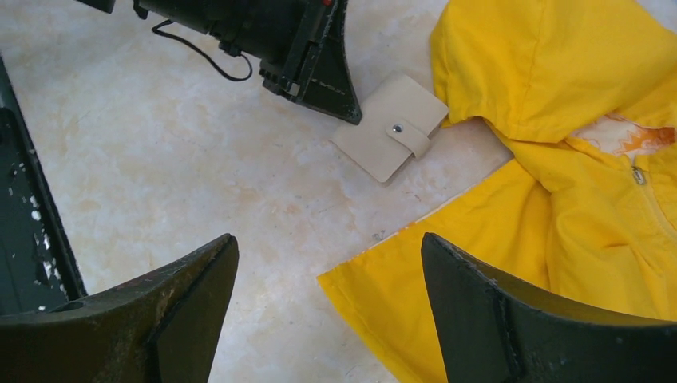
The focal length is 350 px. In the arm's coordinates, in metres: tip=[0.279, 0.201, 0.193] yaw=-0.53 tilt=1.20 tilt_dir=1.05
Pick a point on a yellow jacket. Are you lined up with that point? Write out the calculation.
Yellow jacket: pixel (546, 64)
Spot straight below the gripper: (336, 276)
Offset right in the picture ≈ 0.188 m
Offset up in the picture ≈ 0.178 m
Picture right, in the arm's axes = (cos(yaw), sin(yaw)) = (cos(-0.53), sin(-0.53)) = (0.863, -0.506)
Picture up, in the arm's axes = (-sin(yaw), cos(yaw)) = (0.506, 0.863)
Move = offset right × picture right + offset up × picture up = 0.188 × (0.863, -0.506) + 0.178 × (0.506, 0.863) = (0.252, 0.058) m
New position = tip + move = (0.279, 0.201) + (0.252, 0.058) = (0.531, 0.259) m
Distance to move = √(0.252² + 0.058²) = 0.259 m
Lined up (within 0.02 m)? 0.259 ≥ 0.02, so no
